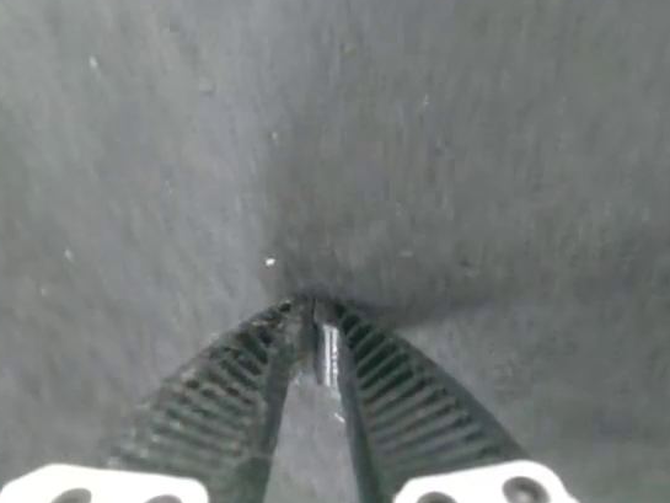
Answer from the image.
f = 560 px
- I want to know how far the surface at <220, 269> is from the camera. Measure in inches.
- Looks like 4.3 inches.
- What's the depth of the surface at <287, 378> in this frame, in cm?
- About 10.5 centimetres from the camera.
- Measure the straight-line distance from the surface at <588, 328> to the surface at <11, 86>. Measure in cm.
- It's about 11.8 centimetres.
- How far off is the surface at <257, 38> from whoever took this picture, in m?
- About 0.091 metres from the camera.
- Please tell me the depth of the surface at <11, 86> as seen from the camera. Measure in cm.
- It's about 9.7 centimetres away.
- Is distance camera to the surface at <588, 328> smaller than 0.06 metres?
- No.
